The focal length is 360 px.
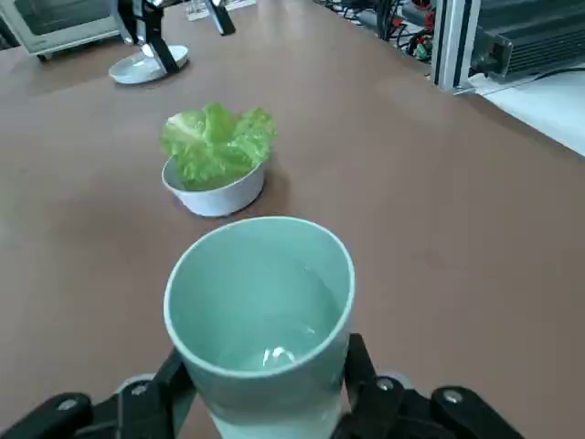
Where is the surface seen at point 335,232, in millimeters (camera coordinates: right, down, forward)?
(42, 12, 351)

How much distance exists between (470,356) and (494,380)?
0.02 metres

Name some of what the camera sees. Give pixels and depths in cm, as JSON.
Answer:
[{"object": "bowl", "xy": [219, 194], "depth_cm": 36.1}]

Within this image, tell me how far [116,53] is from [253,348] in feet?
3.47

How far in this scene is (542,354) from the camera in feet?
0.79

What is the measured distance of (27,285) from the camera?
0.37 metres

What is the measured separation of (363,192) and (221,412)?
30.3cm

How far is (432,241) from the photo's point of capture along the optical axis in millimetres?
324

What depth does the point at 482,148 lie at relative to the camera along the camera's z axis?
410 millimetres

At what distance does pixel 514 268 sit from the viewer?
0.29m

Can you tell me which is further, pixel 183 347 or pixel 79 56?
pixel 79 56

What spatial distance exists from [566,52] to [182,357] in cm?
65.2

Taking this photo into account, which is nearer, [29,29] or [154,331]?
[154,331]

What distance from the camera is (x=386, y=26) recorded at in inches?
28.72

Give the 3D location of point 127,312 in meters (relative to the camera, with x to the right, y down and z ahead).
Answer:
(-0.153, 0.084, 0.324)

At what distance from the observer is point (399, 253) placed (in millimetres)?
320

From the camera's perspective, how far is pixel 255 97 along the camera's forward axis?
609mm
